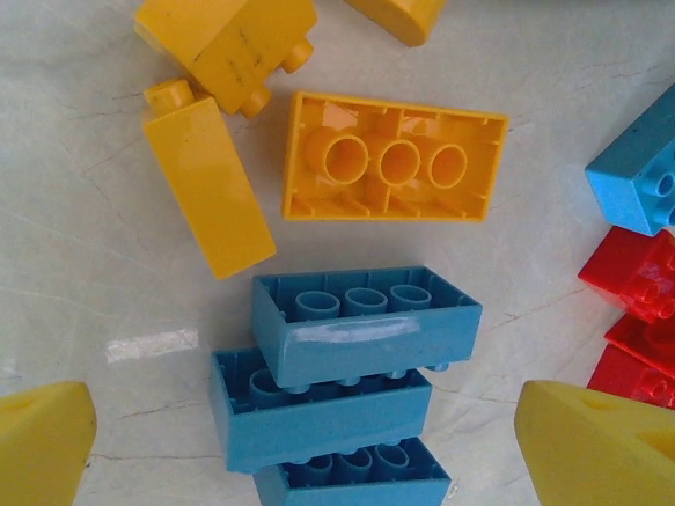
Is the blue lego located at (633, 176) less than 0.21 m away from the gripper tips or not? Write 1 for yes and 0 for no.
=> 1
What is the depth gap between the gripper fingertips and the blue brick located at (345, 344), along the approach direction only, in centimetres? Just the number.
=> 2.9
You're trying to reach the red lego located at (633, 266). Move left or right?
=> right
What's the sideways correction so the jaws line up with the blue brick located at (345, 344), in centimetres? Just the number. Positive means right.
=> +1.1
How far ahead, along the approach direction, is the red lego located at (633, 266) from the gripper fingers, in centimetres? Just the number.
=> 8.5
